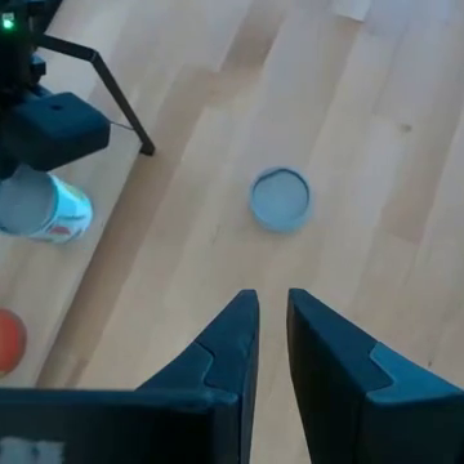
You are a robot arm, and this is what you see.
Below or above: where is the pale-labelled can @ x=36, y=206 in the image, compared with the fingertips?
above

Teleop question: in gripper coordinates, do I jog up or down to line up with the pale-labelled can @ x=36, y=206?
down

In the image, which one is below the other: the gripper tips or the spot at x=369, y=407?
the spot at x=369, y=407

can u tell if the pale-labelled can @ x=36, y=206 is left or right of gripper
left

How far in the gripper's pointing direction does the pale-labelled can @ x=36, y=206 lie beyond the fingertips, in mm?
248 mm

